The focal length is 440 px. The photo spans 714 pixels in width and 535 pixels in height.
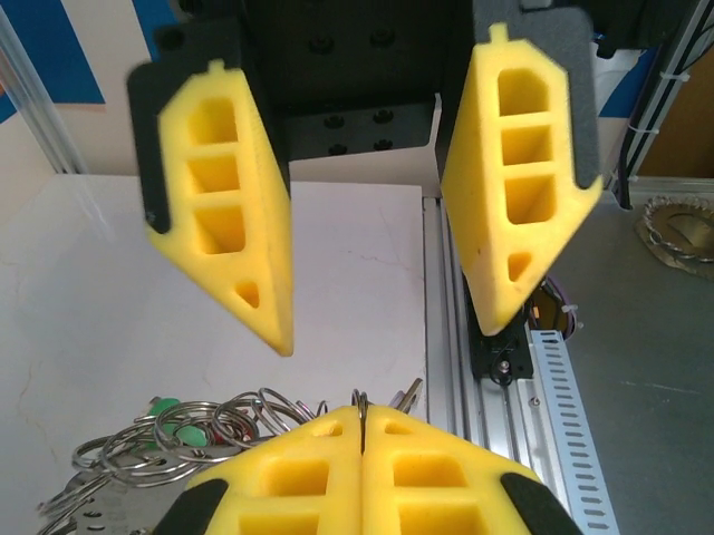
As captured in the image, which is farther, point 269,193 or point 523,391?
point 523,391

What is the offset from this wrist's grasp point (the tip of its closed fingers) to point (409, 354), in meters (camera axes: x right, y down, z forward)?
(0.062, 0.073, 0.445)

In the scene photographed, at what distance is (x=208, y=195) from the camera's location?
0.094 meters

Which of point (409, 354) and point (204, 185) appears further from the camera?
point (409, 354)

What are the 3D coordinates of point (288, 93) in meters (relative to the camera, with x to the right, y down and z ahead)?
(-0.020, -0.050, 0.127)

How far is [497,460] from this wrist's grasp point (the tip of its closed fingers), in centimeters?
3.3

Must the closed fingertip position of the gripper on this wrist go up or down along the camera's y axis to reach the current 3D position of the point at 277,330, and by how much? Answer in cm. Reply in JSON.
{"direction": "up", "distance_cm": 2.1}

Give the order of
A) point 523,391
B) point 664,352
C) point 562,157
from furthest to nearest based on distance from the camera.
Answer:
point 664,352, point 523,391, point 562,157

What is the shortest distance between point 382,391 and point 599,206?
505 millimetres

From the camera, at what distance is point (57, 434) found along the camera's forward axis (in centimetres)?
47.4

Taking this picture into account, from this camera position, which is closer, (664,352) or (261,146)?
(261,146)

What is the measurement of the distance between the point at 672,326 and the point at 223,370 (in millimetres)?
571

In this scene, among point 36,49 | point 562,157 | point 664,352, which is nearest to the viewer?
point 562,157

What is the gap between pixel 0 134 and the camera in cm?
71.6

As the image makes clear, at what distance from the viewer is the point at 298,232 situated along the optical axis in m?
0.701

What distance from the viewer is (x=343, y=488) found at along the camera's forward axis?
2.43 inches

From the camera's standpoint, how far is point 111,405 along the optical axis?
498 mm

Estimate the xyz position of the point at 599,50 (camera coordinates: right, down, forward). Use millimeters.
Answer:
(191, -171, 342)

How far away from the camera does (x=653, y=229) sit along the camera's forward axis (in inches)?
26.33

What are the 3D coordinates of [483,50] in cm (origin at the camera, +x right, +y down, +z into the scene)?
(2.7, -4.6, 9.2)

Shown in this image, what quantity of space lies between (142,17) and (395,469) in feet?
2.581

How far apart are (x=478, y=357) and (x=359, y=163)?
0.421 metres

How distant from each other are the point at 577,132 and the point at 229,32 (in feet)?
0.257

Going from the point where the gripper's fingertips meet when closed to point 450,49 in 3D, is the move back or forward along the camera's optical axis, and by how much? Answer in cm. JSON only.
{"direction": "forward", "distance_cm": 2.0}

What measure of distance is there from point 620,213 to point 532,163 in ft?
2.450

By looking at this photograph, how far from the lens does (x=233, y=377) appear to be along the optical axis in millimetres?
521

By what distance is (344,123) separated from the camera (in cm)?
13.8
